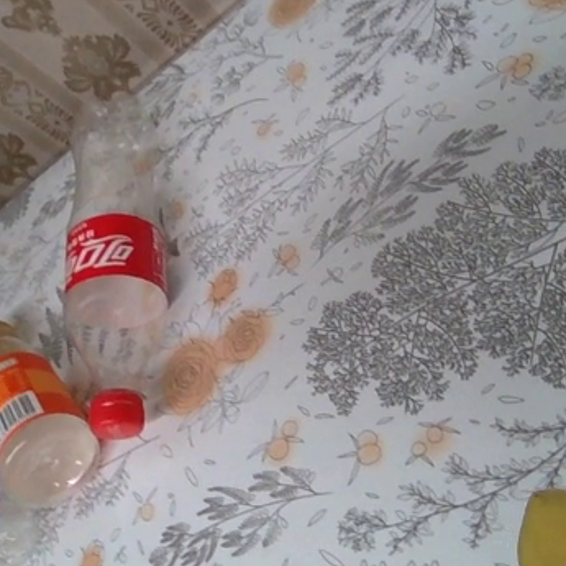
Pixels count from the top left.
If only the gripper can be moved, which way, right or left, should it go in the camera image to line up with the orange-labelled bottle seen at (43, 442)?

left

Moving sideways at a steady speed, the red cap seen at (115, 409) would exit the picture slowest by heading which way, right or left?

right

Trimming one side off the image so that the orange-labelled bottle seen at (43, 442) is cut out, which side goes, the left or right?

left

